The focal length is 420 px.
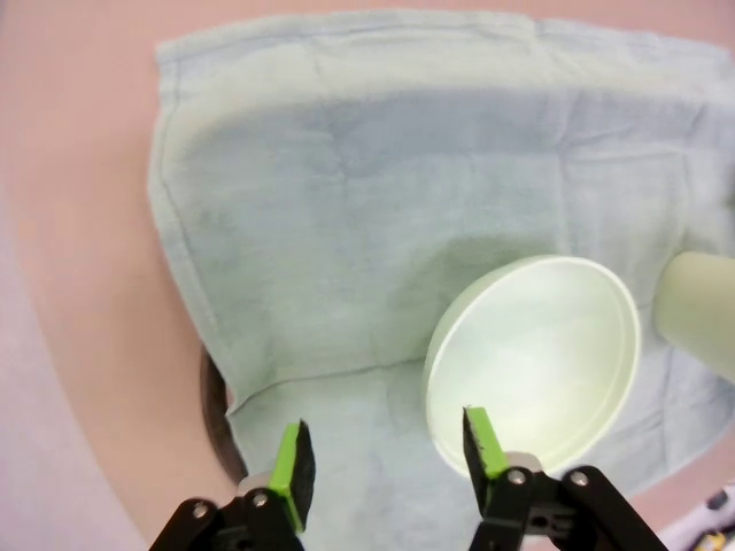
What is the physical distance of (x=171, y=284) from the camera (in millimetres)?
195

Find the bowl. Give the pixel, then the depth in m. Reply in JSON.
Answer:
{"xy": [534, 357], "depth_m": 0.201}

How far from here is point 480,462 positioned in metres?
0.108

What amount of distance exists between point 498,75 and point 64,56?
224mm

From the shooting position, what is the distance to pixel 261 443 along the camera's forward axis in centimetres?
19.9

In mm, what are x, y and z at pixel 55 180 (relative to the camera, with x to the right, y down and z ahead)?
(-163, -53, 171)

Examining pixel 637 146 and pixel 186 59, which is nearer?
pixel 186 59

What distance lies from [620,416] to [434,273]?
18.6 cm

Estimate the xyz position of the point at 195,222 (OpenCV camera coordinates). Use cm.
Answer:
(-7.3, -2.6, 16.6)

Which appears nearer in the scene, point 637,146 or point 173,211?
point 173,211

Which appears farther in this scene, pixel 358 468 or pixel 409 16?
pixel 358 468

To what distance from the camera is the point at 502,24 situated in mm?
182

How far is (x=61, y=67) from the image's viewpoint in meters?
0.156

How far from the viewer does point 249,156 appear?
6.56 inches

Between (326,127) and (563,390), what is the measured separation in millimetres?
173

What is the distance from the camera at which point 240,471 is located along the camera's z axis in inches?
7.37

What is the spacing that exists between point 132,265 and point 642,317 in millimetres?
306

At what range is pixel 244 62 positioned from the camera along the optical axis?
0.552 ft
